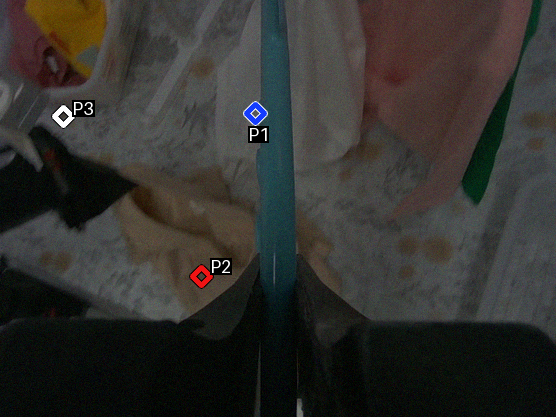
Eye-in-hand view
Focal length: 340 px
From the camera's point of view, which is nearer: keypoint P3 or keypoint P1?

It's keypoint P1.

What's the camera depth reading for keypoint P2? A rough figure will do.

Somewhere near 488 mm.

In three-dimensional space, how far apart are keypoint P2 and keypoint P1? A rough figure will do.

Straight line: 284 mm.

